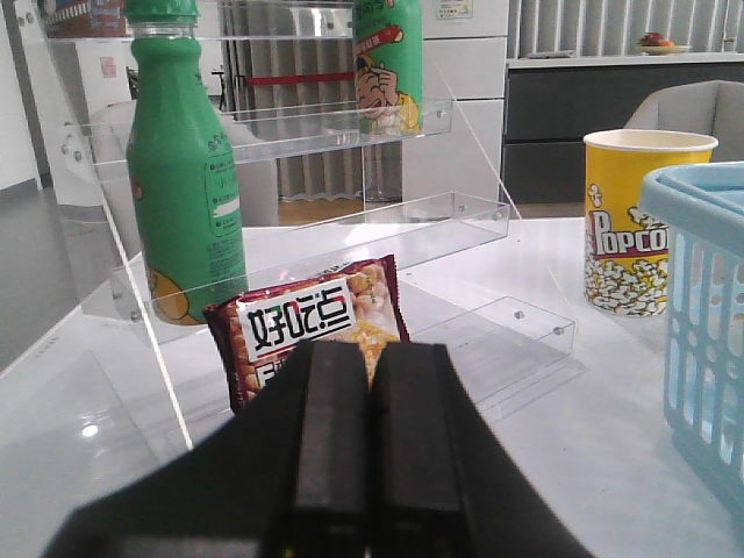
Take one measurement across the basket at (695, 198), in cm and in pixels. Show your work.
Real size: about 19.9 cm
Edges: (691, 165), (691, 464)
Apparent size = 464 - 165 = 299 px
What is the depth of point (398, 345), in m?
0.110
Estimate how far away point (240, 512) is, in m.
0.065
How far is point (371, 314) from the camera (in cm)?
40.2
